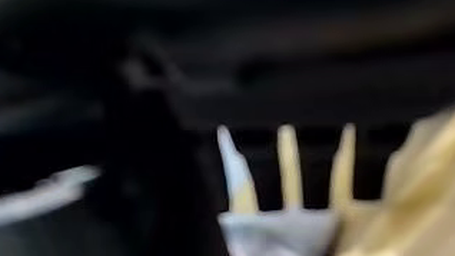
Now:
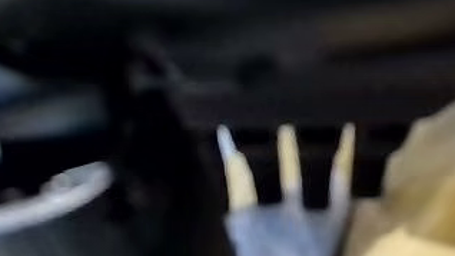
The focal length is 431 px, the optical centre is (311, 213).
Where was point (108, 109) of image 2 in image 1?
on the gripper
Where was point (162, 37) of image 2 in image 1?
on the gripper
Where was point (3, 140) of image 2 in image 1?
on the gripper
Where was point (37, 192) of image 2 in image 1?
on the gripper
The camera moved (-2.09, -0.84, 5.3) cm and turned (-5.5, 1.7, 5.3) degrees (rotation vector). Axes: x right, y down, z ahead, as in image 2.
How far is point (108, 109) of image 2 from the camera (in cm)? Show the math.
Same point in image 1: it moves with the camera, so can't triangulate
Depth ≈ 5.0 cm
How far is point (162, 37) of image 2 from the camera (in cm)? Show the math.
Same point in image 1: it moves with the camera, so can't triangulate
Depth ≈ 4.9 cm
